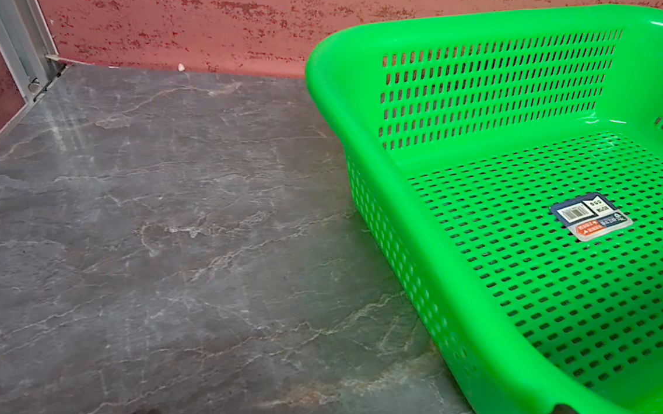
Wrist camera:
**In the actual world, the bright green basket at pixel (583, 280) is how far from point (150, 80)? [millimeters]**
397 mm

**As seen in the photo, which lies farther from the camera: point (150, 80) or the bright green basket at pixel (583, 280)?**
Point (150, 80)

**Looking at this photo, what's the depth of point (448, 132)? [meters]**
0.320 m

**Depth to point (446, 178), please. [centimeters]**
31.2 cm

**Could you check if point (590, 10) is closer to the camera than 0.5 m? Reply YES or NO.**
YES

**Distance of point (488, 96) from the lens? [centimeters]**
31.7 cm

